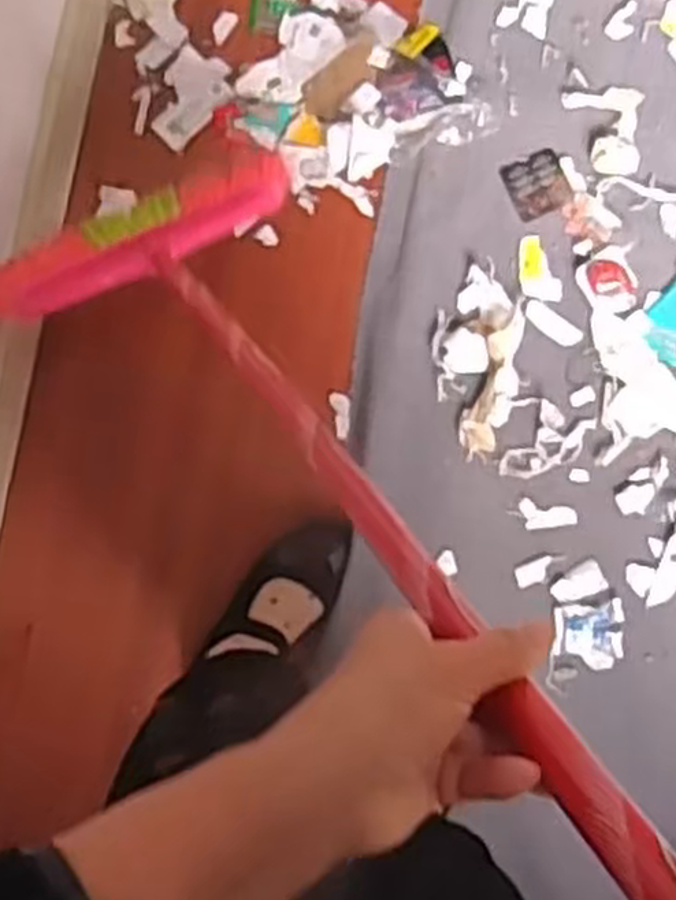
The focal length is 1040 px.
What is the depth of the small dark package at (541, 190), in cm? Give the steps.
Endpoints: (528, 155), (552, 213)
Real size ~ 7.9 cm
Size in the image = sqrt((552 - 528)**2 + (213 - 155)**2) = 63 px
Depth = focal length * real size / size in the image = 1040 * 7.9 / 63 = 130.4 cm
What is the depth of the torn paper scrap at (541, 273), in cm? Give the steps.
Endpoints: (522, 237), (554, 302)
Real size ~ 9.1 cm
Size in the image = sqrt((554 - 522)**2 + (302 - 237)**2) = 72 px
Depth = focal length * real size / size in the image = 1040 * 9.1 / 72 = 131.4 cm
